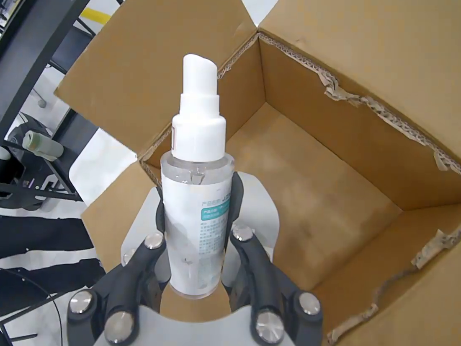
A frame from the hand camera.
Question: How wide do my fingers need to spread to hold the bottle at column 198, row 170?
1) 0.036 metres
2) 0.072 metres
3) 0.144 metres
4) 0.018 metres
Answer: 1) 0.036 metres

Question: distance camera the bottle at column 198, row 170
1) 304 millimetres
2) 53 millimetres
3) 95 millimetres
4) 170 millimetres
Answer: 3) 95 millimetres

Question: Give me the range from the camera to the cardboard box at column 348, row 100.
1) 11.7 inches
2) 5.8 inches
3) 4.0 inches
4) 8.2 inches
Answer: 4) 8.2 inches

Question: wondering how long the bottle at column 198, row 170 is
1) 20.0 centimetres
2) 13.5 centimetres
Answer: 2) 13.5 centimetres

